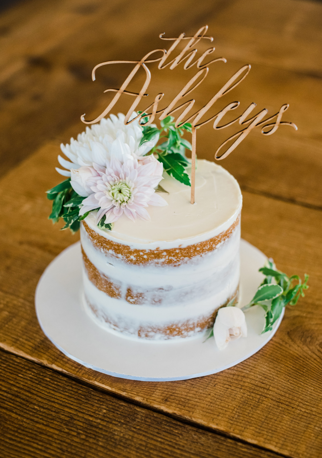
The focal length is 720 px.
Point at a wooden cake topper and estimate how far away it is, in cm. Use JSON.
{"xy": [186, 91], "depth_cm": 67.6}
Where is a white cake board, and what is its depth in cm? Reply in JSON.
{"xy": [132, 351], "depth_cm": 69.2}
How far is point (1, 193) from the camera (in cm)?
94.4
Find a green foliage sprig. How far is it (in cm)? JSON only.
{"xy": [276, 293], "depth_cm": 71.8}
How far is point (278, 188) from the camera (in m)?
0.954
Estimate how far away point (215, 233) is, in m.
0.654
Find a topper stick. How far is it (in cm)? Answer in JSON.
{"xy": [193, 165], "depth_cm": 67.1}
